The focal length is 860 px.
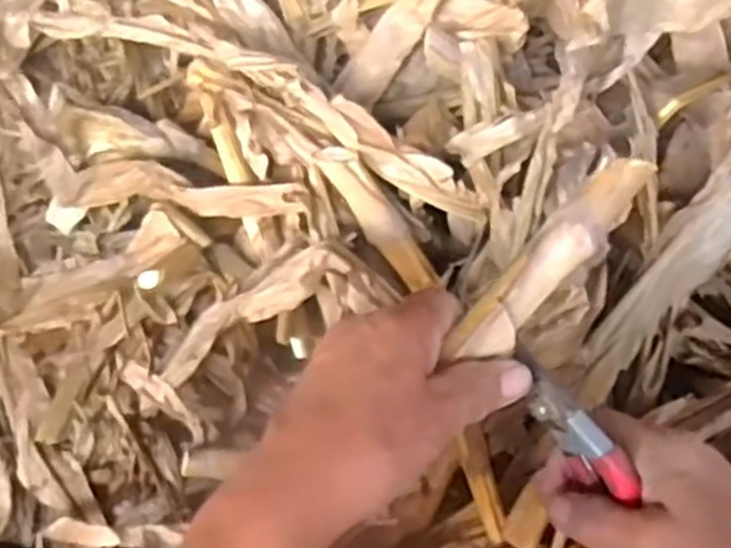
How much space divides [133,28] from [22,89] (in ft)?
0.46

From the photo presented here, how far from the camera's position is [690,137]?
28.09 inches

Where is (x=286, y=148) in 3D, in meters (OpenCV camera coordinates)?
(-0.069, -0.110, 0.765)

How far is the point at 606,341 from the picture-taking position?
67.7 centimetres

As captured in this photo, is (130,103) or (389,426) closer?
(389,426)

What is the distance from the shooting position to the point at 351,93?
2.523 feet

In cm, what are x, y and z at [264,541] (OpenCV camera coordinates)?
(-3.7, 9.7, 31.1)

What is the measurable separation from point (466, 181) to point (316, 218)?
0.418 feet

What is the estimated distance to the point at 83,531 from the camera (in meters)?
0.79

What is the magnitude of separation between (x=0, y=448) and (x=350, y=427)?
605mm

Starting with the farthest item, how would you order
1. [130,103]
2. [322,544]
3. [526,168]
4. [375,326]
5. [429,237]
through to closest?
[130,103] > [429,237] > [526,168] > [375,326] > [322,544]

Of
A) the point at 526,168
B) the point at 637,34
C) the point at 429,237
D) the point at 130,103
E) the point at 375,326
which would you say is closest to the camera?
the point at 375,326

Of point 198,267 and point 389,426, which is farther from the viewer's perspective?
point 198,267

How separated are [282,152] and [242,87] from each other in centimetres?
6.6

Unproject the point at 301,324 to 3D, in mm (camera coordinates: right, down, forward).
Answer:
(-58, 47, 792)

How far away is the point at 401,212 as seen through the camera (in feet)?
2.37

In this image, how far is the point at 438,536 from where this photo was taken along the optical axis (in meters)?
0.72

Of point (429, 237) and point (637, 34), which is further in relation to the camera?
point (429, 237)

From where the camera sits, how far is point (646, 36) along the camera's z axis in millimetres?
594

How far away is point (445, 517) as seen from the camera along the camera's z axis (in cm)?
73.1

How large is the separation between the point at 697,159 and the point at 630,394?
20.5cm

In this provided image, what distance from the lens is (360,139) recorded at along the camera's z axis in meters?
0.69

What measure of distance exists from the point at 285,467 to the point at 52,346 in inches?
25.08
